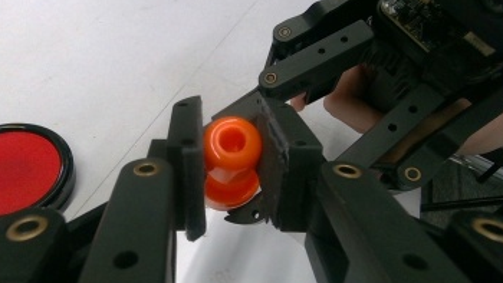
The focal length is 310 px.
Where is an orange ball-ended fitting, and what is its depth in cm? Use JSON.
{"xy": [232, 138], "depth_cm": 10.4}
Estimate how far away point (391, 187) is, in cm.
11.6
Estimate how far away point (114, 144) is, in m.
0.210
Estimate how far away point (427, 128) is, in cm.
12.2
